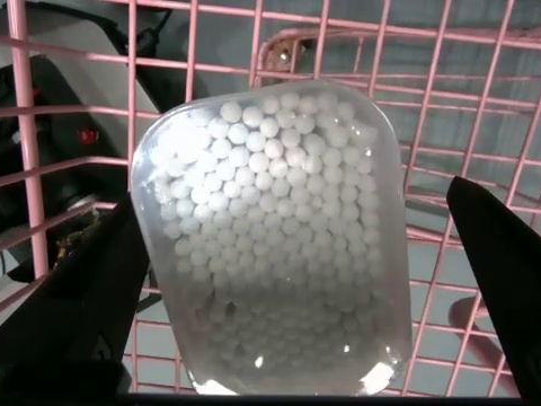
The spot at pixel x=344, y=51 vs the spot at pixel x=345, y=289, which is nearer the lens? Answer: spot at pixel x=345, y=289
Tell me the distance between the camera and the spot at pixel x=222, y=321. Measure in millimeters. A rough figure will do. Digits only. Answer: 101
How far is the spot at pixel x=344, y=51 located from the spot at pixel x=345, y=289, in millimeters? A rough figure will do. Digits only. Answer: 653
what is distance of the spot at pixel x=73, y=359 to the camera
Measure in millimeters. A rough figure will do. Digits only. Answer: 70
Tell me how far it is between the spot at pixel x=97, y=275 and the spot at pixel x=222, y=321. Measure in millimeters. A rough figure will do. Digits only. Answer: 35
